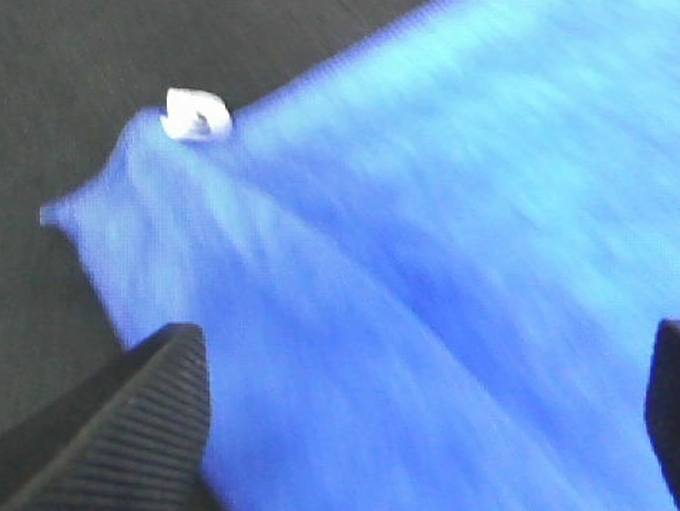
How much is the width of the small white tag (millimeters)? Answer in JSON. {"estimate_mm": 22}
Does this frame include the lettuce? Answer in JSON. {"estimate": false}
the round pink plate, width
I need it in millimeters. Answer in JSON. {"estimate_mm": null}
